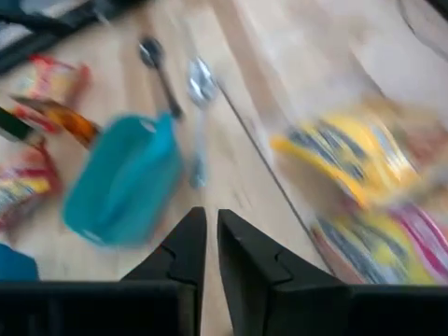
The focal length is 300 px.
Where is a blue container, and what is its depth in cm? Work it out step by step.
Position in the image: (120, 194)
Opposite edges: (89, 156), (169, 198)
Apparent size = √((169 − 89)² + (198 − 156)²) = 90 px
True size ≈ 11.3 cm
Depth = focal length × true size / apparent size = 300 × 11.3 / 90 = 37.7 cm
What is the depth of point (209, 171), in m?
0.37
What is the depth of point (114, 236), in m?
0.38
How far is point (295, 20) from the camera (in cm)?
41.6
